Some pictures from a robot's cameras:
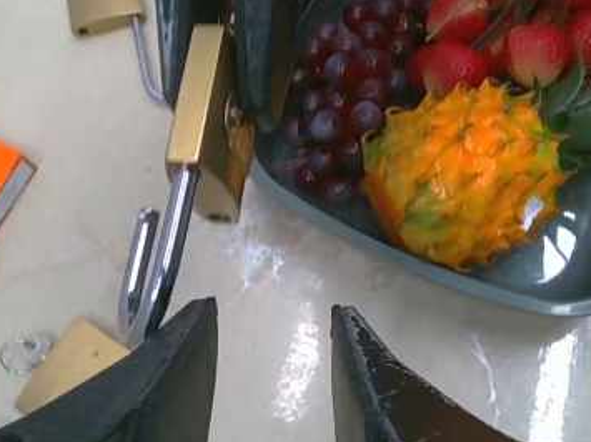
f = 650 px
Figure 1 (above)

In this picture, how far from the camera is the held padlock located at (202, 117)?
0.127 m

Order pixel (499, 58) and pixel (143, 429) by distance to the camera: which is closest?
Pixel (143, 429)

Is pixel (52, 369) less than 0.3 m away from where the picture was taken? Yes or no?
No

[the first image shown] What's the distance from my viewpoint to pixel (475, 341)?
0.395 m

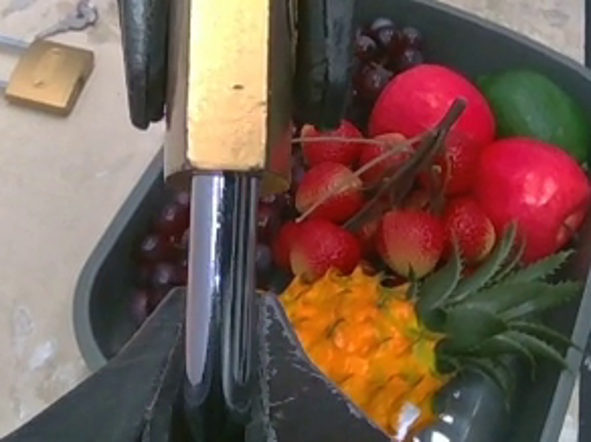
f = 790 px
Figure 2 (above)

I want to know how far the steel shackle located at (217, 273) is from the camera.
0.104 m

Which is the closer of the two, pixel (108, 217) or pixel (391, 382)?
Pixel (391, 382)

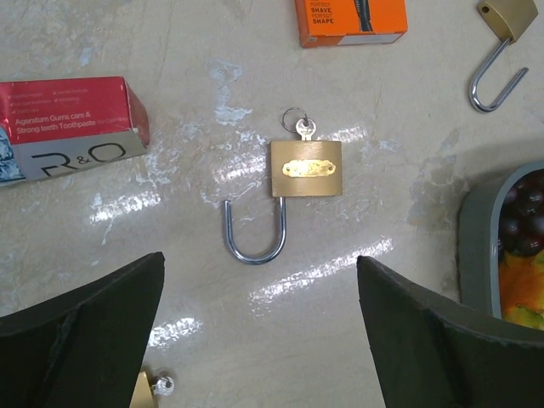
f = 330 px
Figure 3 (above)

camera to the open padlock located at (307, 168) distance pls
0.296 m

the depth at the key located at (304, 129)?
0.302 m

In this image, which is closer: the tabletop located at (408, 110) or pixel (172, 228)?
Pixel (172, 228)

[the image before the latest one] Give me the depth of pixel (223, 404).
0.106 m

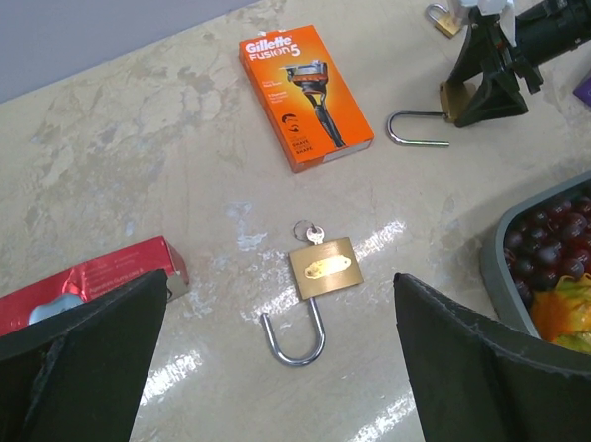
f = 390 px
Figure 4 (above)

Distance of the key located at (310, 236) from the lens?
0.412 m

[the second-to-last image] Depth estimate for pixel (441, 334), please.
0.073 m

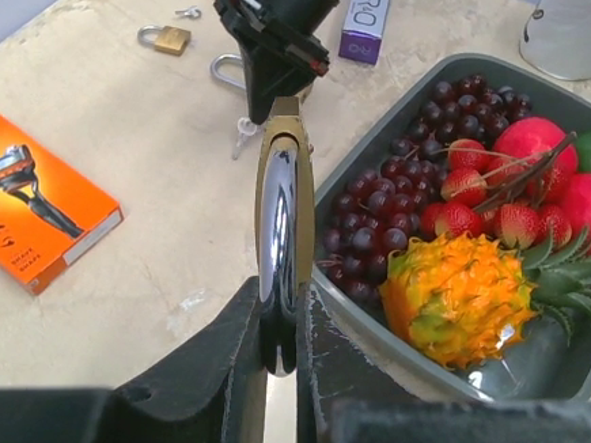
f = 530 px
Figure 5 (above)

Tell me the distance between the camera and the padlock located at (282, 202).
0.129 m

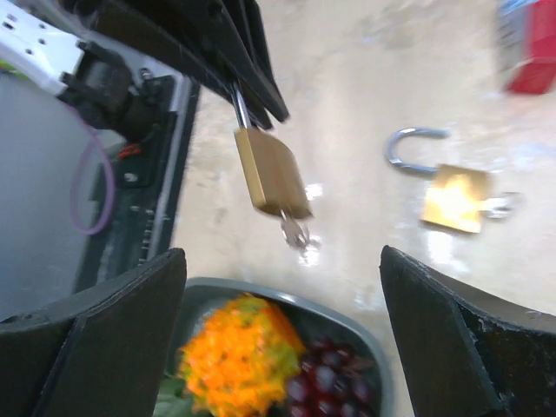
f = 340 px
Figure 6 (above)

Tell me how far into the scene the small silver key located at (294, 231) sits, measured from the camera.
0.196 m

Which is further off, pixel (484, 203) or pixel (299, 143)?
Pixel (299, 143)

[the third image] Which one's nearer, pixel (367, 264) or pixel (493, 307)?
Pixel (367, 264)

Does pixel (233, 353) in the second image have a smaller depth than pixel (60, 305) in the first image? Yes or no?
Yes

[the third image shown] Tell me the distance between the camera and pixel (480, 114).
0.357 m

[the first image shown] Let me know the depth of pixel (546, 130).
0.346 m

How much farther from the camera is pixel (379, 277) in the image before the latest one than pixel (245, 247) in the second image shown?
0.315 m

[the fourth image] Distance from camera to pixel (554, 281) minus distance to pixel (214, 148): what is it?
-0.073 m

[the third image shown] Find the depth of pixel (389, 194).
0.333 m

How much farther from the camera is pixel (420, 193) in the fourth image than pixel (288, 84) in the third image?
0.146 m

